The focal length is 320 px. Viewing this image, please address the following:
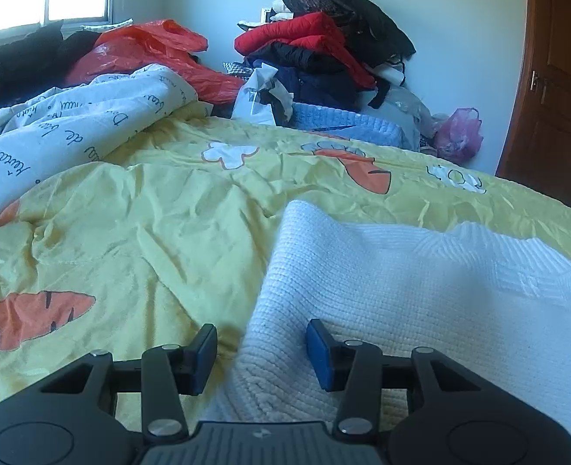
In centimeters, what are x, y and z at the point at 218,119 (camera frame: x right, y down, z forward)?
(-11.3, -19.6, 53.3)

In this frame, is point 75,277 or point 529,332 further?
point 75,277

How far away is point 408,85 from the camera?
184.2 centimetres

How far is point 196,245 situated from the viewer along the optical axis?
0.213 m

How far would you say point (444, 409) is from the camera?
0.196 ft

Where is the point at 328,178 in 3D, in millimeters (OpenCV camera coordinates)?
(44, -56, 335)

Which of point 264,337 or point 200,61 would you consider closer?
point 264,337

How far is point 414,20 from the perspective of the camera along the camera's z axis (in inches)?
64.14

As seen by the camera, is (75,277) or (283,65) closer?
(75,277)

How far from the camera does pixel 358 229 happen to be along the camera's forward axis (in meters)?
0.260

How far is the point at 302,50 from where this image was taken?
127.1cm

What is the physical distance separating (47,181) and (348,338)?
0.282m

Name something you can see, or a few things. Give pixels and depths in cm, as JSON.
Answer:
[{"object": "yellow carrot-print quilt", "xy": [126, 234], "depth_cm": 22.1}, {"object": "white knit garment", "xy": [417, 277], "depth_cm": 19.0}]

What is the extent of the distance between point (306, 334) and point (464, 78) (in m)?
2.185

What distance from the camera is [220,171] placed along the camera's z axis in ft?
1.025

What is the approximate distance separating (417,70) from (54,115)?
205.6cm

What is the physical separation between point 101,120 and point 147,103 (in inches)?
3.10

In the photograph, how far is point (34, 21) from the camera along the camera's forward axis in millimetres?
1140
